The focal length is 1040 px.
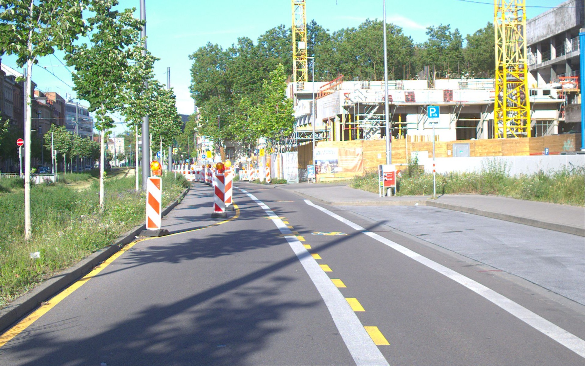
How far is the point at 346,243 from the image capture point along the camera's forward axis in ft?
65.4

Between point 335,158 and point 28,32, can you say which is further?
point 335,158

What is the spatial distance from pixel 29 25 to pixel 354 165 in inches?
2155

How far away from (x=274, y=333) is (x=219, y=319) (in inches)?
35.5

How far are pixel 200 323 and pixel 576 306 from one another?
4242 millimetres

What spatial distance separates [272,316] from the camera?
1039cm

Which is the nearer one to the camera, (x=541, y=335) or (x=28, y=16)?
(x=541, y=335)

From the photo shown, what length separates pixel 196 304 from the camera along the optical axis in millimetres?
11143

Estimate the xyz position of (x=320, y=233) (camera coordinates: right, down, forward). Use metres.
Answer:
(0.66, 1.17, 22.74)

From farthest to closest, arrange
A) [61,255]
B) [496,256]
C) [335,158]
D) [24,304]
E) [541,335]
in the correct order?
[335,158] → [496,256] → [61,255] → [24,304] → [541,335]

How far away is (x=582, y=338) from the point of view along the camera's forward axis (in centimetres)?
938

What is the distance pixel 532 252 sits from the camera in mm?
17335

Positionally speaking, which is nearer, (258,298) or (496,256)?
(258,298)

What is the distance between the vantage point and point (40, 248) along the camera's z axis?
15.4 metres

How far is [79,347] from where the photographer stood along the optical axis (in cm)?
860

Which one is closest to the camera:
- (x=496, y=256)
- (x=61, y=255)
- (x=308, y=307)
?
(x=308, y=307)

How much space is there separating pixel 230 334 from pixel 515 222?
16551 millimetres

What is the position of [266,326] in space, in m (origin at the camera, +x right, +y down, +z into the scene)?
(-0.23, 1.36, 9.76)

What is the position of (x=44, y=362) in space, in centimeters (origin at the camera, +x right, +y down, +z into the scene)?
(-187, 138, 793)

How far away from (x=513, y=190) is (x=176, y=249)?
67.2 feet

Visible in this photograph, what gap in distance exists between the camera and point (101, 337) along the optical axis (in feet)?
29.9

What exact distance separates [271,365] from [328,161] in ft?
210

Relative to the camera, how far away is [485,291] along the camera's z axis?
12.6m
